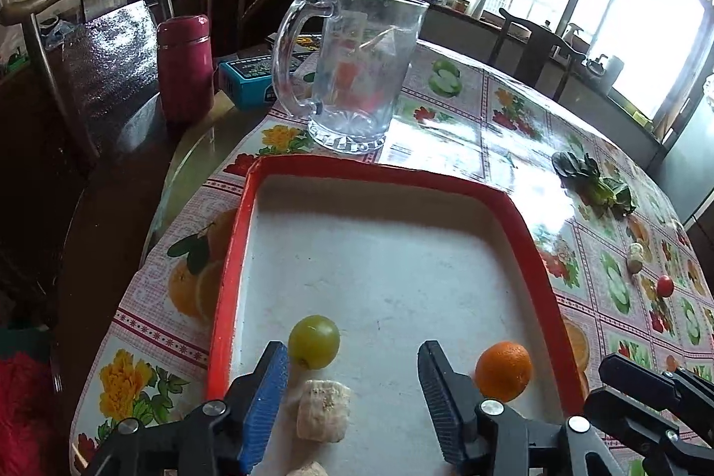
Quick check: width of the green grape at [313, 343], in centimetres? Just the number.
=> 2.5
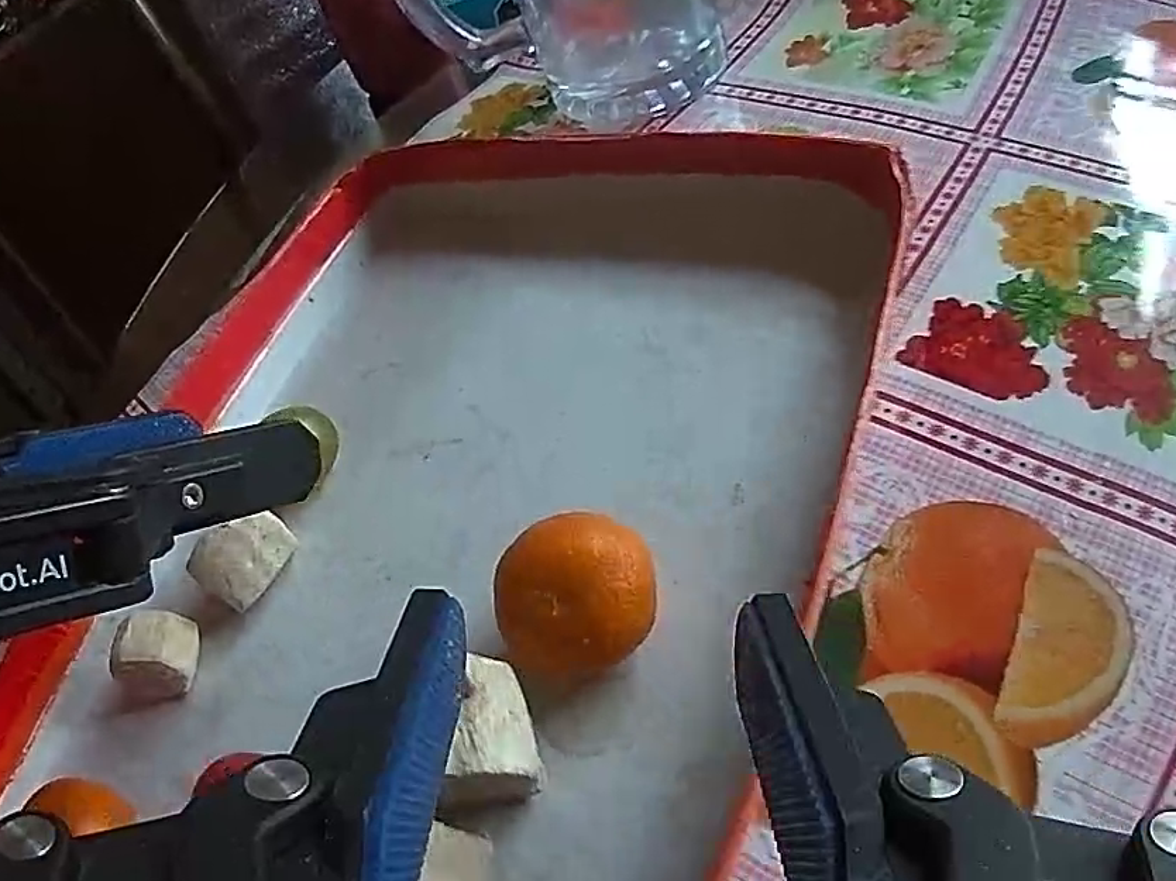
Quick check: width of the orange at [571, 588], in centimetres? Just the number.
=> 3.5
